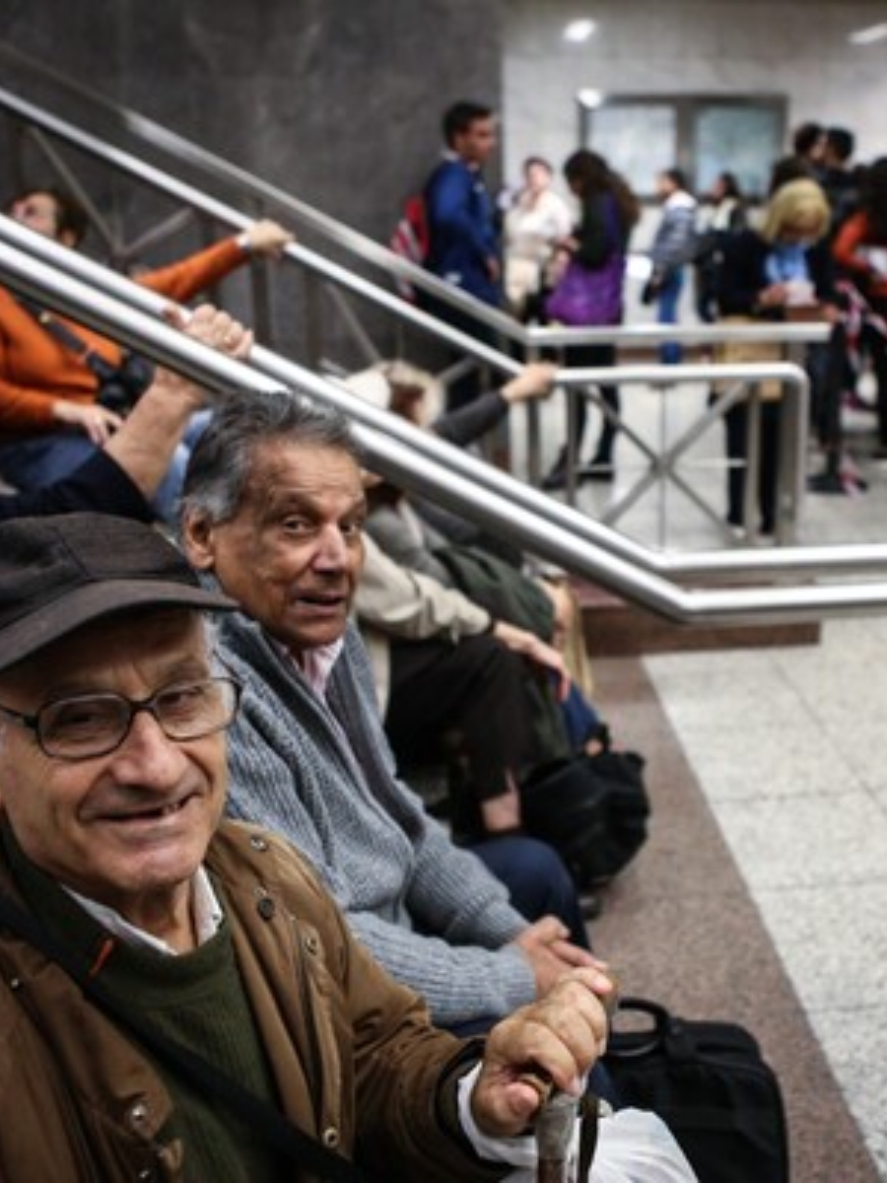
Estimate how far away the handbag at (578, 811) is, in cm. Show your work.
Opposite edges: (535, 767), (626, 868)
Actual span ≈ 30.2 cm
Span in pixels = √((626 - 535)² + (868 - 767)²) = 136 px
Focal length ≈ 1250 px
Depth = focal length × actual span / span in pixels = 1250 × 30.2 / 136 = 277.6 cm
